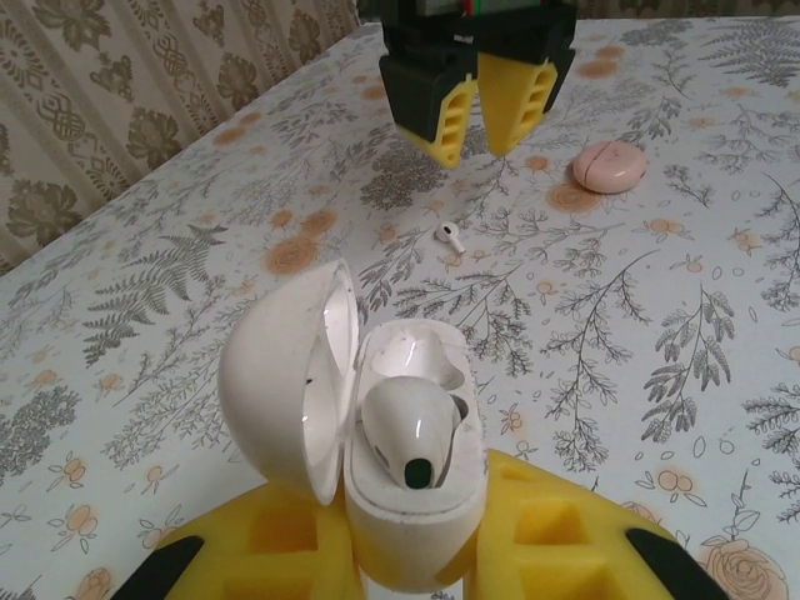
Poking the pinkish round disc so it drifts toward the smooth earbud near (x=413, y=418): left or right side, as the camera sees it? -> right
Of the two upright gridlines in a rule-of-thirds overlay, which one, right or left, is more distant from the pinkish round disc? -> left
If a camera held a short fixed distance away must tile images to capture a whole object, which of the charging case near (x=298, y=375) or the smooth earbud near (x=413, y=418) would need fewer tiles? -> the smooth earbud
Which one could be packed into the other's tight-fitting case, the smooth earbud near (x=413, y=418) or the pinkish round disc? -> the smooth earbud
